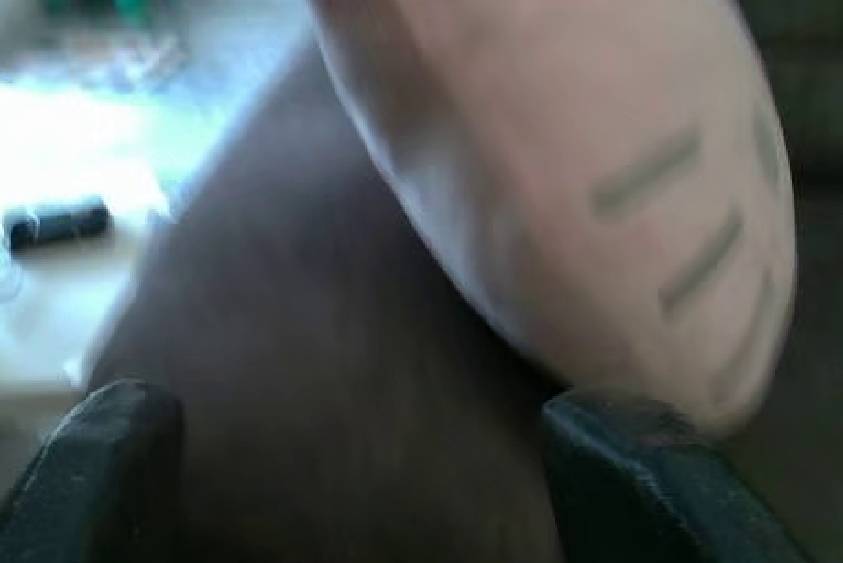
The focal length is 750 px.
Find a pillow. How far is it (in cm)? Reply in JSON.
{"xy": [563, 149], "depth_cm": 30.9}
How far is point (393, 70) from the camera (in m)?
0.326
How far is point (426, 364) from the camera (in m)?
0.378
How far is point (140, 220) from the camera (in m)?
0.944
